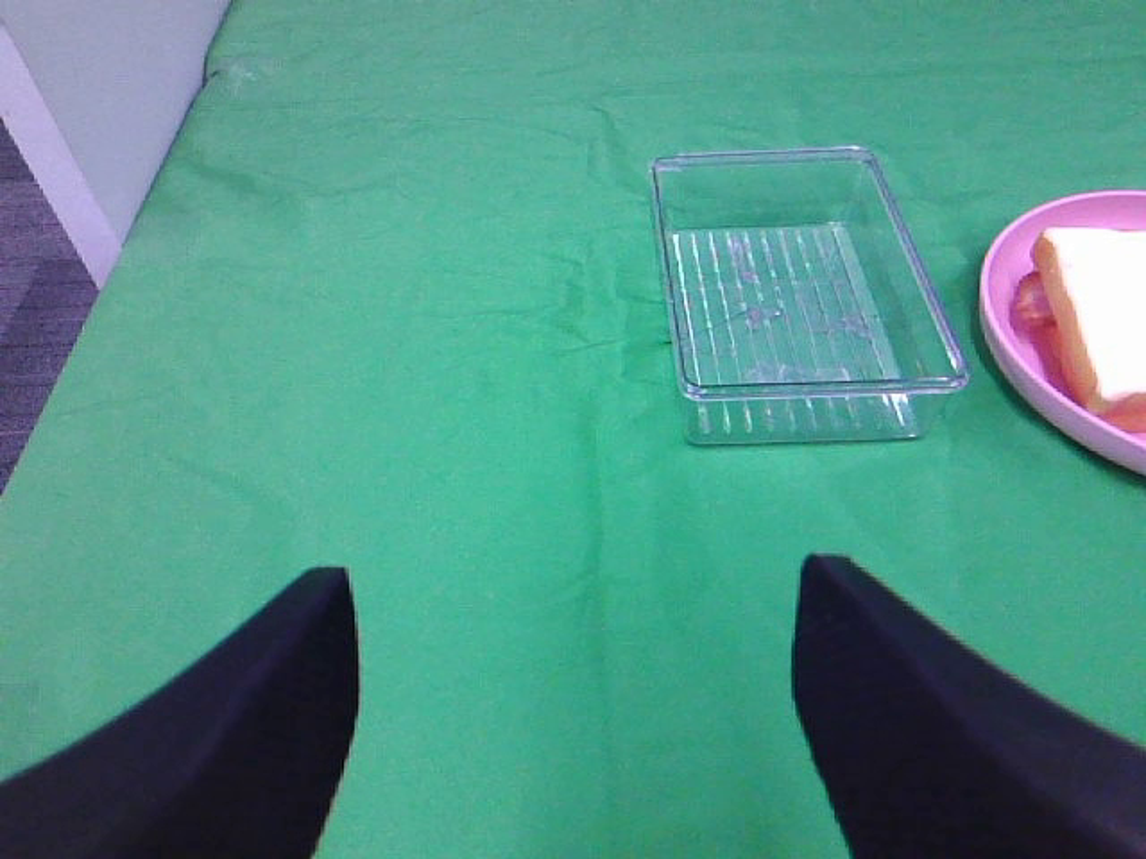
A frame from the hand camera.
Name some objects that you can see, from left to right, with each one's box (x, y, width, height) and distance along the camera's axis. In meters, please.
- pink plate: [979, 190, 167, 284]; 0.509 m
- bread slice: [1033, 227, 113, 204]; 0.463 m

